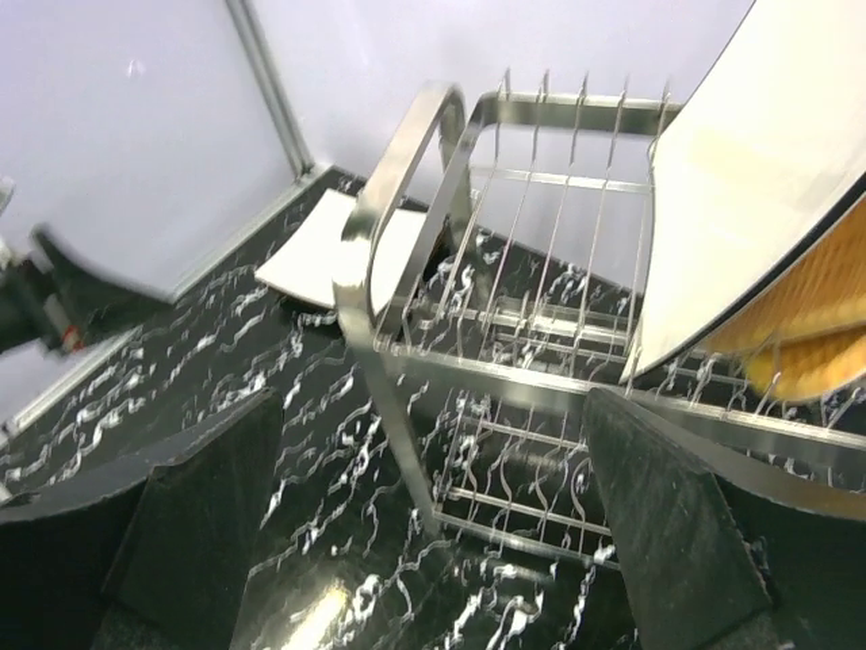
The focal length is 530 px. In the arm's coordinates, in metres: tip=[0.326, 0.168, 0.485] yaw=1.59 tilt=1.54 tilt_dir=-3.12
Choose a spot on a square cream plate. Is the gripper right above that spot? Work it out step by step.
Square cream plate: at (759, 165)
Where the gripper would land: (489, 645)
Error right in the image: about 0.150 m
Error up in the image: about 0.135 m
Image right, in the arm's axes = (cos(yaw), sin(yaw)) = (cos(1.59), sin(1.59)) = (-0.019, 1.000)
Image up, in the arm's axes = (-sin(yaw), cos(yaw)) = (-1.000, -0.019)
Move = error right * image right + error up * image up = 0.150 * (-0.019, 1.000) + 0.135 * (-1.000, -0.019) = (-0.138, 0.147) m
New position = tip + move = (0.326, 0.168) + (-0.138, 0.147) = (0.188, 0.315) m
Distance to move = sqrt((-0.138)^2 + 0.147^2) = 0.202 m
Lined up (within 0.02 m)? 0.202 >= 0.02, so no
